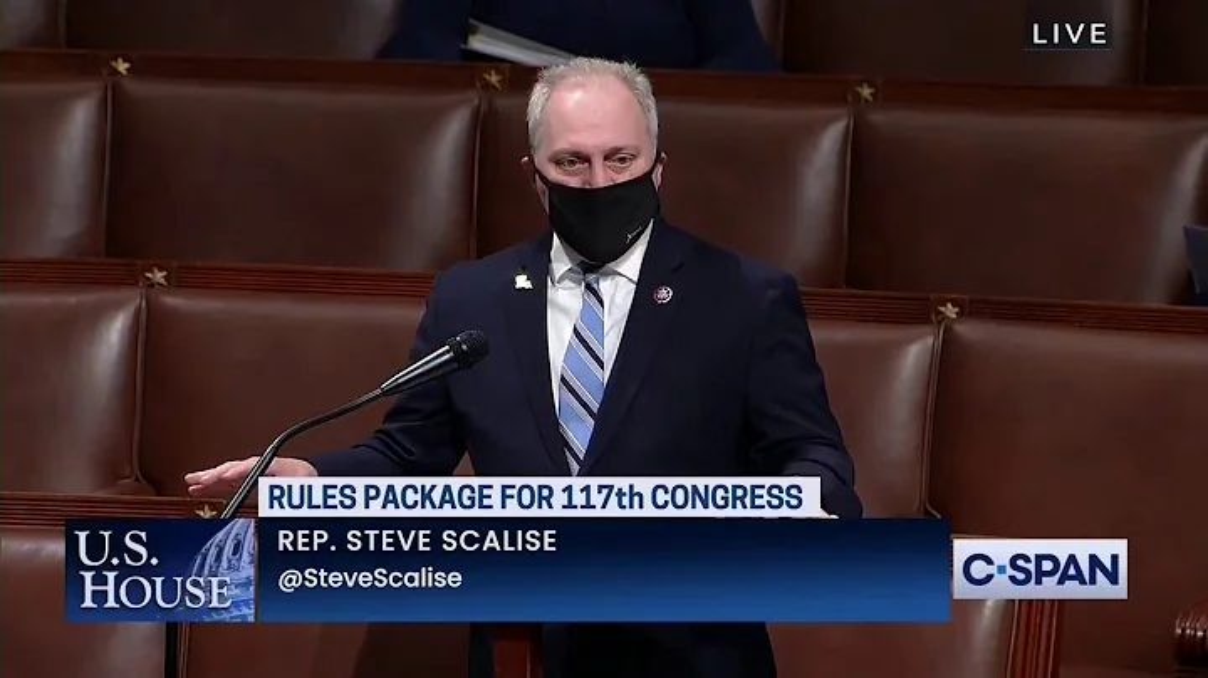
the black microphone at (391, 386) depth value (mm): 2784
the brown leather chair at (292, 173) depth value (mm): 4347
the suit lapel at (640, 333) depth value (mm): 3294
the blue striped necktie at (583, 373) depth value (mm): 3300
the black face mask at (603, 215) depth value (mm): 3288
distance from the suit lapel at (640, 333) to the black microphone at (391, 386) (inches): 22.6
